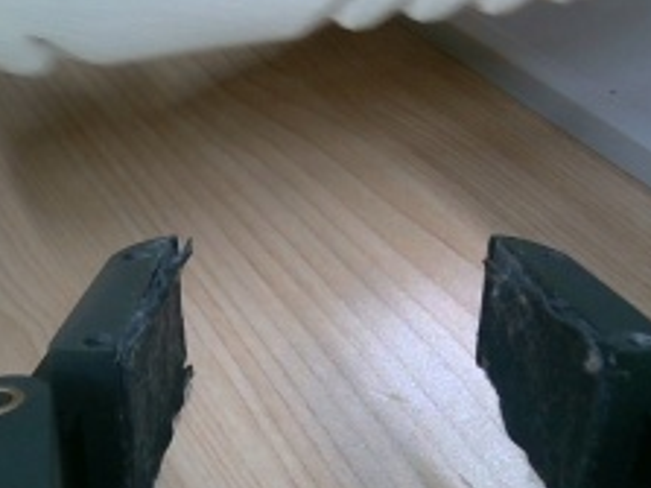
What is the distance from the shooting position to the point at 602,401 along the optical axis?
0.073 metres

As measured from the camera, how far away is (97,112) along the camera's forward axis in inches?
9.00

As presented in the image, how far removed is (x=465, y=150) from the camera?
200 mm

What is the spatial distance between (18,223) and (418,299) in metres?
0.133

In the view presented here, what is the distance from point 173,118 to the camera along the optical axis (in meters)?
0.222

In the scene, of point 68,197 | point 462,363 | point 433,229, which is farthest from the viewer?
point 68,197

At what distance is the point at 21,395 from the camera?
0.066m

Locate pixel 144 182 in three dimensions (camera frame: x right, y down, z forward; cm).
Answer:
(-6.0, -2.0, 20.7)

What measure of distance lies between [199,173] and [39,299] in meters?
0.064

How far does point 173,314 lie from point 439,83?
153mm

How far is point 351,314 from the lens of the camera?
0.568 feet

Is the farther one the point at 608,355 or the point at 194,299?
the point at 194,299

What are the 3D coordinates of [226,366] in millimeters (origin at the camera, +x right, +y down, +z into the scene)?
(-27, 33, 169)

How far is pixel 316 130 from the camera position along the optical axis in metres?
0.211

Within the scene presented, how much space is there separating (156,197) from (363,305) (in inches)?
3.08

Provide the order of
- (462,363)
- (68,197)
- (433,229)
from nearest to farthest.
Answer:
(462,363)
(433,229)
(68,197)

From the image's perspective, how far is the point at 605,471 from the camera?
0.076m

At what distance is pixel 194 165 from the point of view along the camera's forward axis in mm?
209

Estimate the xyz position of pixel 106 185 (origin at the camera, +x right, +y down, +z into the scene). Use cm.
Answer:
(-7.4, -2.0, 20.9)

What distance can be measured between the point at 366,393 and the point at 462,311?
3.4 cm

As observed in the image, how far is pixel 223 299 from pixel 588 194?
108 mm

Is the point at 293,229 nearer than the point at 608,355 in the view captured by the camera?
No

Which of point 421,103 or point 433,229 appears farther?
point 421,103
